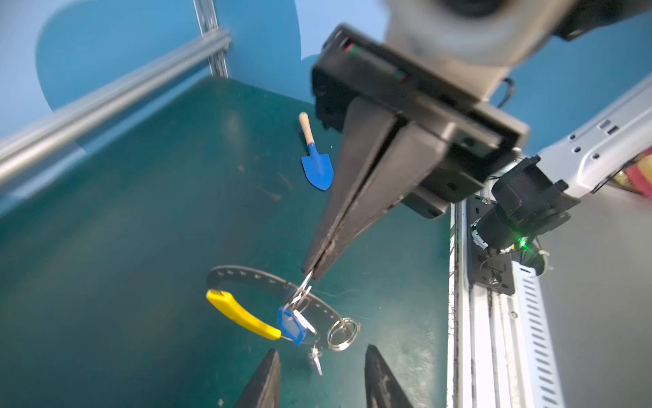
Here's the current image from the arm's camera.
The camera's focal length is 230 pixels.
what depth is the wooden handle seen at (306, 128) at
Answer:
Its depth is about 50.2 centimeters.
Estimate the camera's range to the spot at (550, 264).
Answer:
It's about 40.7 centimeters away.
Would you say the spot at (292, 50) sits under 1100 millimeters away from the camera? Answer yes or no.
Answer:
yes
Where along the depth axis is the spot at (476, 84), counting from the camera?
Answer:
Around 9.8 centimeters.
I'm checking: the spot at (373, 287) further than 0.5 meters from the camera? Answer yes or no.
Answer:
no
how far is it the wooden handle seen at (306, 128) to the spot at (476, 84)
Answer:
roughly 43.7 centimeters
